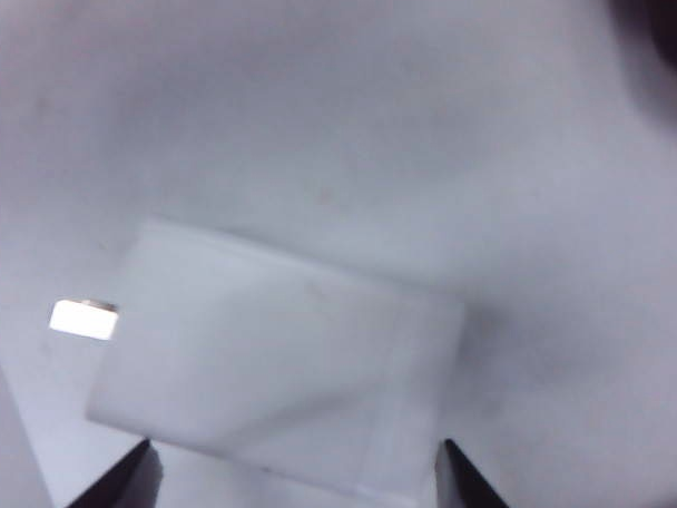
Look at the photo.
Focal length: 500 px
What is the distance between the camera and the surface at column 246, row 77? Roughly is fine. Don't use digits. fourteen centimetres
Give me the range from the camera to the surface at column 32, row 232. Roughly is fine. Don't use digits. fourteen centimetres
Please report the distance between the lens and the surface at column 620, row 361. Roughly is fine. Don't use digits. fourteen centimetres
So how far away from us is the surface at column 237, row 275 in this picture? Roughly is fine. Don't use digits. thirteen centimetres
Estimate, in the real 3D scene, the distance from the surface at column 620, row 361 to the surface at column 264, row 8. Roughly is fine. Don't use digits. fourteen centimetres
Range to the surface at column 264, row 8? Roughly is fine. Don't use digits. fifteen centimetres
